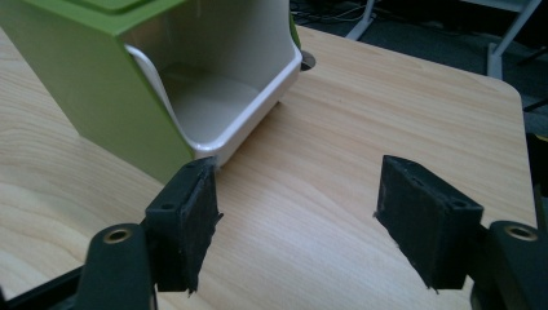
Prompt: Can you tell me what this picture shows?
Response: A robot gripper's two open fingers reach over a desk with a container sitting on it.

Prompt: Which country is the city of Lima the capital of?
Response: Peru

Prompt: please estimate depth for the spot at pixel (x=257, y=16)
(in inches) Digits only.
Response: 9.1

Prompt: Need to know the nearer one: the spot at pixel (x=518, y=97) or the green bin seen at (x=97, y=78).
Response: green bin seen at (x=97, y=78)

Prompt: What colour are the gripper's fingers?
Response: Black

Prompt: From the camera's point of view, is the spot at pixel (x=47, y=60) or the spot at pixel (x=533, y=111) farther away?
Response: spot at pixel (x=533, y=111)

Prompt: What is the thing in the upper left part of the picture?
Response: It is a plastic container with an open front.

